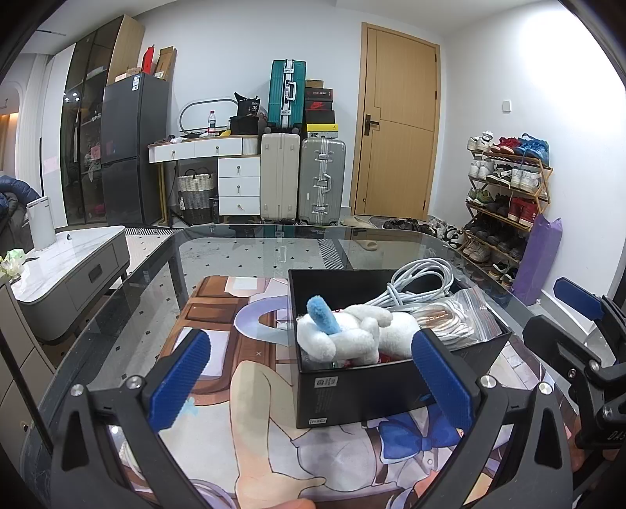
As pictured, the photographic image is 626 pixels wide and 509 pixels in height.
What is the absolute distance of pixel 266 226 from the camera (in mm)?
587

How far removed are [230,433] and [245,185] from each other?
1856 mm

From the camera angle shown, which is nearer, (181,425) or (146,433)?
(146,433)

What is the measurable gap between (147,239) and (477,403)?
203.1 cm

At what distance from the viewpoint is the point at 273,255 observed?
0.492m

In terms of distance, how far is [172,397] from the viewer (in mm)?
61

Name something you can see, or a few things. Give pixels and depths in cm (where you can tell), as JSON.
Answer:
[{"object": "clear zip bag", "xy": [454, 323]}, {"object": "grey side cabinet", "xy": [74, 270]}, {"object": "glass table", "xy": [250, 251]}, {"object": "shoe rack", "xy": [505, 196], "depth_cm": 124.4}, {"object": "black box", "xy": [376, 388], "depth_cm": 13.1}, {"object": "white plush toy", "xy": [352, 333], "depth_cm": 11.4}]

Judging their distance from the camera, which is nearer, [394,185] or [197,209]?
[197,209]

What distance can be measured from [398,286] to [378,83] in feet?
8.110

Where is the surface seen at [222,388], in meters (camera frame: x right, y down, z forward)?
(-0.075, 0.108, 0.172)

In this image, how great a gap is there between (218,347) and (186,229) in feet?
1.374

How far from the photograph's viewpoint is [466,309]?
0.164 m

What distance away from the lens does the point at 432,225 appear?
1.966m

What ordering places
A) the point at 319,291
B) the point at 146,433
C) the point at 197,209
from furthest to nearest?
the point at 197,209 → the point at 319,291 → the point at 146,433

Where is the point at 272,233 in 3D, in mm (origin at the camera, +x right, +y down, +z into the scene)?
(-98, -65, 585)

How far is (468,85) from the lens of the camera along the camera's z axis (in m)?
1.487

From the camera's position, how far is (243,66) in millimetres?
1634

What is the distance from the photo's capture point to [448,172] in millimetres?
2091
